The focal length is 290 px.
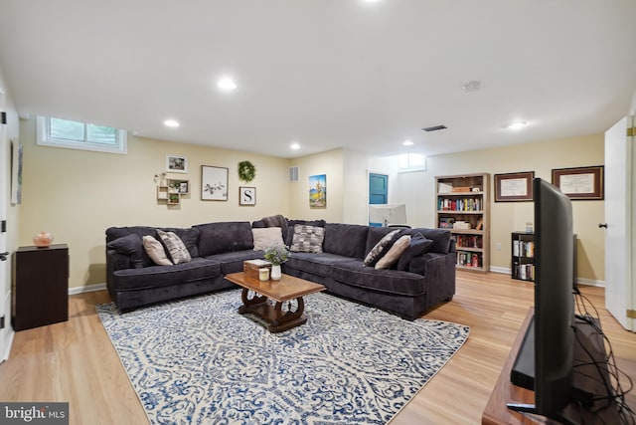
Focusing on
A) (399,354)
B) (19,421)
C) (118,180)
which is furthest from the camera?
(118,180)

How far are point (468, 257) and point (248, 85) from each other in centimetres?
489

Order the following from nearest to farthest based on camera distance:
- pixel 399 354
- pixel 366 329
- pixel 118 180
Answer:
pixel 399 354
pixel 366 329
pixel 118 180

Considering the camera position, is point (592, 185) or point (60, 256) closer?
point (60, 256)

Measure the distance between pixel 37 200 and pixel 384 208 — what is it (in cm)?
484

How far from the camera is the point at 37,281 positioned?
286 cm

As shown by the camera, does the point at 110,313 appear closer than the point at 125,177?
Yes

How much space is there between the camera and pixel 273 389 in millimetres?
1869

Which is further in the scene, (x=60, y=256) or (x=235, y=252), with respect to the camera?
(x=235, y=252)

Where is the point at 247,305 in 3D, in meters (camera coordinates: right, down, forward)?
(-0.78, 1.02, 3.22)

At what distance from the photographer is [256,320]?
2.97 meters

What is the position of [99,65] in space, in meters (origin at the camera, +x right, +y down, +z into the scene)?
(-1.72, -1.16, 2.29)

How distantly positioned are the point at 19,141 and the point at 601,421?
17.1 ft

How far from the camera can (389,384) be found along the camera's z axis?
1.92m

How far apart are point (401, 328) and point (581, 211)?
3808 mm

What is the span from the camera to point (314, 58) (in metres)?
2.21

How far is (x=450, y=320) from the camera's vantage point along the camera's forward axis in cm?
301

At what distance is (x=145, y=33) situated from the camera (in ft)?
6.22

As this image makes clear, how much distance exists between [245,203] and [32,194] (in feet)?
9.86

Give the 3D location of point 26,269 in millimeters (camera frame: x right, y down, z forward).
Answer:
(-2823, 548, 2811)

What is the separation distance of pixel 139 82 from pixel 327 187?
354cm

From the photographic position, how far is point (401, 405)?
1.73 m

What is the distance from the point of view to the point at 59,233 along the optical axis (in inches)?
151
